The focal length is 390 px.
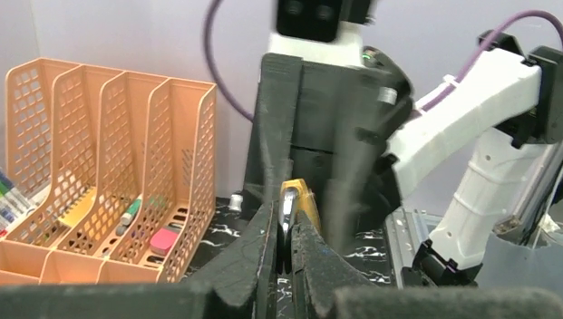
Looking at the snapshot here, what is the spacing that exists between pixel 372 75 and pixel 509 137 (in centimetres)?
30.3

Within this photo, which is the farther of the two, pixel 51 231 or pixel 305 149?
pixel 51 231

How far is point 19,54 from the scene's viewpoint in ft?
2.422

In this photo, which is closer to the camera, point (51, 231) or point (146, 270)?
point (146, 270)

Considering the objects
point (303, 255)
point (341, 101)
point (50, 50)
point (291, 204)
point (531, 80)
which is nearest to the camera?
point (303, 255)

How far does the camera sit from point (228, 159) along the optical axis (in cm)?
84.9

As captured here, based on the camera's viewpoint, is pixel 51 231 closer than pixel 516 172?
No

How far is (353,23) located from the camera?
0.754 feet

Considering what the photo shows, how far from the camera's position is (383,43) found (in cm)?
70.8

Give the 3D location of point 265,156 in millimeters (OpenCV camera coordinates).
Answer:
(-8, -1, 190)

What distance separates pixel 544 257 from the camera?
30.87 inches

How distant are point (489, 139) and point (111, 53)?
2.249 ft

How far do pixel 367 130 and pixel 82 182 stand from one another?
0.684 m

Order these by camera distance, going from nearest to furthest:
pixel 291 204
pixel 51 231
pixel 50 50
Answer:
pixel 291 204 < pixel 51 231 < pixel 50 50

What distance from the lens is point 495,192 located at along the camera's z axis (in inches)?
18.47

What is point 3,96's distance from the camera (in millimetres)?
709

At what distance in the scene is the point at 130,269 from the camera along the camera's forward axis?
547mm

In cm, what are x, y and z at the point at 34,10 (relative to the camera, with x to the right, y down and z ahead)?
(-46.9, -28.3, 75.6)

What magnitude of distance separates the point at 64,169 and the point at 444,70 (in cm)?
70.4

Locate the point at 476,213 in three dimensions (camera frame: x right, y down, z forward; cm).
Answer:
(24.7, 6.8, 48.7)

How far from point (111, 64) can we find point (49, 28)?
132mm

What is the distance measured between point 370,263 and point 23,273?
56.8 centimetres

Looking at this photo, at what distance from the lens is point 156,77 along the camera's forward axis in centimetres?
68.5
